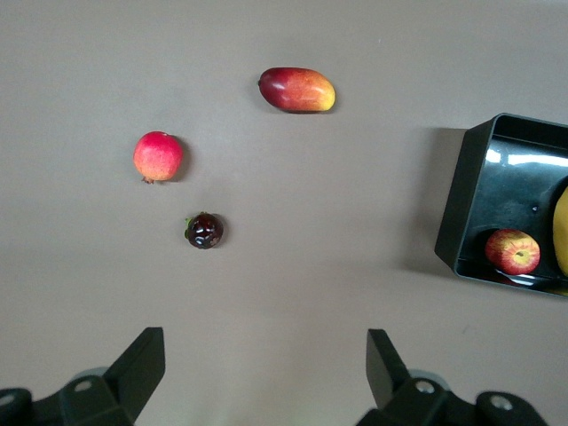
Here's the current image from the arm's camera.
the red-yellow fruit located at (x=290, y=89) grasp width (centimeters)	6.4
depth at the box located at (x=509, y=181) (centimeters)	58.1
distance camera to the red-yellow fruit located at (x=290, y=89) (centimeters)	52.1
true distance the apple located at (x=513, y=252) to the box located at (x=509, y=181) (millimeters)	128
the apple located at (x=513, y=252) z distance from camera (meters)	0.534
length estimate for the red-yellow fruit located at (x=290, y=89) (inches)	4.5
